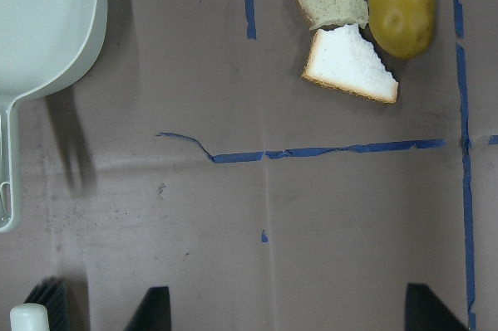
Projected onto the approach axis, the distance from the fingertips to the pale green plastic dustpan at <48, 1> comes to 29.9 centimeters.
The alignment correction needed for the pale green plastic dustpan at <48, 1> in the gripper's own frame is 24.9 centimeters left and 20.1 centimeters up.
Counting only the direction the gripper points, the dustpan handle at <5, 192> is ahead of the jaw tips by 21.8 centimeters.
